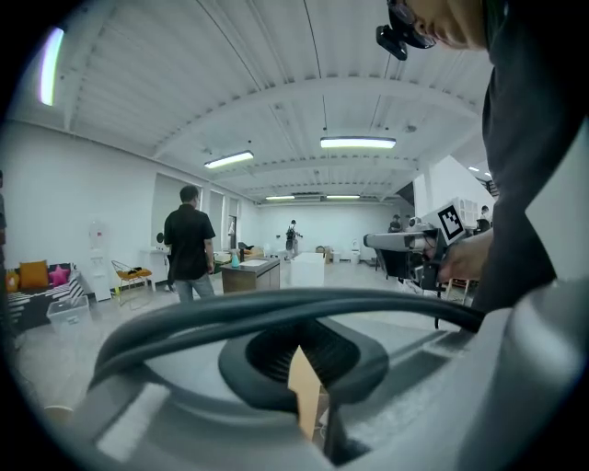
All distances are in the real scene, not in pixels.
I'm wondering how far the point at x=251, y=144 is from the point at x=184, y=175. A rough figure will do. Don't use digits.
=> Two hundred thirteen centimetres.
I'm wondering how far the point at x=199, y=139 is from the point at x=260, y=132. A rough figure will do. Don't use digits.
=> One hundred twenty centimetres.
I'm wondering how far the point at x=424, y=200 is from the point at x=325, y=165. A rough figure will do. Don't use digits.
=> Two hundred fifty-one centimetres.
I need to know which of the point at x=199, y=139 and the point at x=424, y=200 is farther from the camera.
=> The point at x=424, y=200.
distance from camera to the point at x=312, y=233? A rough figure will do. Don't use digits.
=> Five hundred fifty-seven centimetres.
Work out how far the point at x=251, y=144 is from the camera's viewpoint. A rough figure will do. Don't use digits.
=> Two hundred thirty-five centimetres.
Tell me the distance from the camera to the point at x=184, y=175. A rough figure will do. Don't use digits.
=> Two hundred eighty-eight centimetres.
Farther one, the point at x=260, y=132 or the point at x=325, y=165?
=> The point at x=325, y=165.
